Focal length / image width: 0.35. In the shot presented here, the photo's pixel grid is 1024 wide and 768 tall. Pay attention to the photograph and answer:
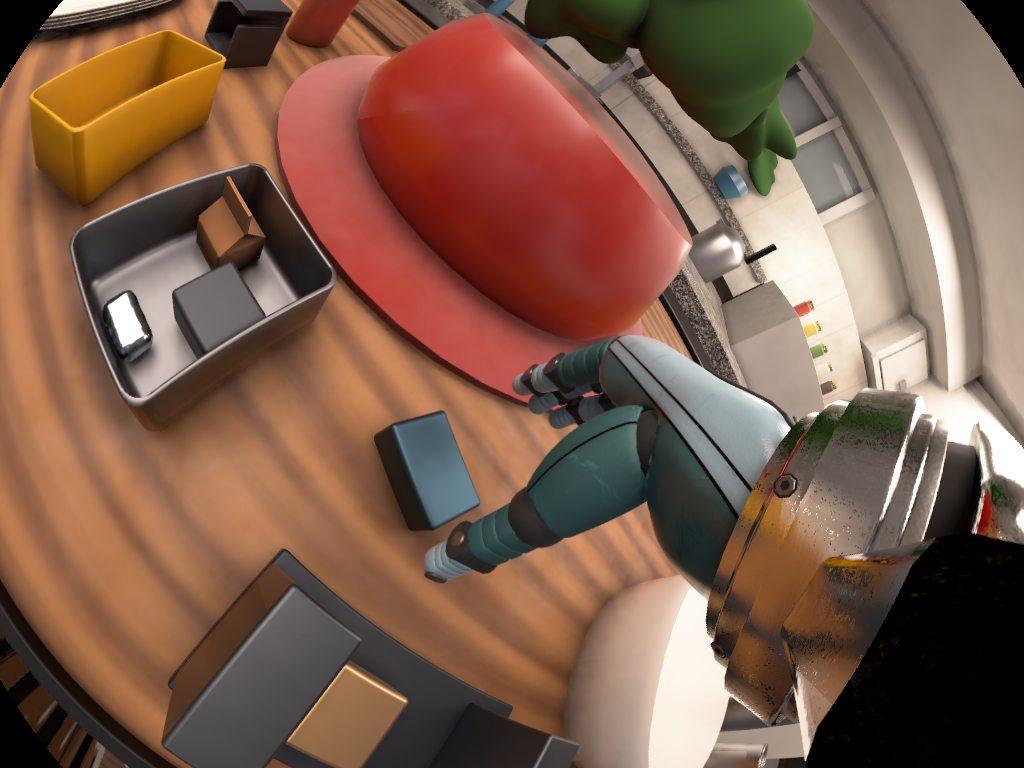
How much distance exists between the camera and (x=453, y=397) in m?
0.245

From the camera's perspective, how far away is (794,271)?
5.559ft

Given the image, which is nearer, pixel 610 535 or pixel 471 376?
pixel 471 376

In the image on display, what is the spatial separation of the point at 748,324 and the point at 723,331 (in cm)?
19.0

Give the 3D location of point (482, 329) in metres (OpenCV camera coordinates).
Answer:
(-0.023, -0.042, 0.272)

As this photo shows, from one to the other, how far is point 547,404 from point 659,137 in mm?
2281

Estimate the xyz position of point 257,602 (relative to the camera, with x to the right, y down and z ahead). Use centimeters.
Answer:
(-8.7, 7.5, 8.4)

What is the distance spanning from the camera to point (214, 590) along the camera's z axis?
101 millimetres

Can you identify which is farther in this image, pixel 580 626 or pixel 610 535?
pixel 610 535

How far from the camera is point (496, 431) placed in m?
0.263

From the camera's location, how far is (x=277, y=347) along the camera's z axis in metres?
0.167

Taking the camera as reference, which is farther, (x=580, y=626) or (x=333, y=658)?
(x=580, y=626)

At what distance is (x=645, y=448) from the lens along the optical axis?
2.94 inches

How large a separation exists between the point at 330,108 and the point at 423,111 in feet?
0.400

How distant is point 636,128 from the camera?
1.692 metres

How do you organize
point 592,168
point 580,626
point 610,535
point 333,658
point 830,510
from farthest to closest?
1. point 610,535
2. point 580,626
3. point 592,168
4. point 333,658
5. point 830,510

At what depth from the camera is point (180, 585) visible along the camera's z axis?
0.295ft

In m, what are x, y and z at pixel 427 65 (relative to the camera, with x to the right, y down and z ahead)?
(-0.067, -0.253, 0.197)

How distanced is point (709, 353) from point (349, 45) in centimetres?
148.1

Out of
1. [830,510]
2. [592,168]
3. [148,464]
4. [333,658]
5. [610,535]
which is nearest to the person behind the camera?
[830,510]

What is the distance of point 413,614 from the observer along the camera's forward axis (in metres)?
0.166

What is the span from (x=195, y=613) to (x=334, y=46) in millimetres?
603

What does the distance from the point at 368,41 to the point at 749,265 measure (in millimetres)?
2303
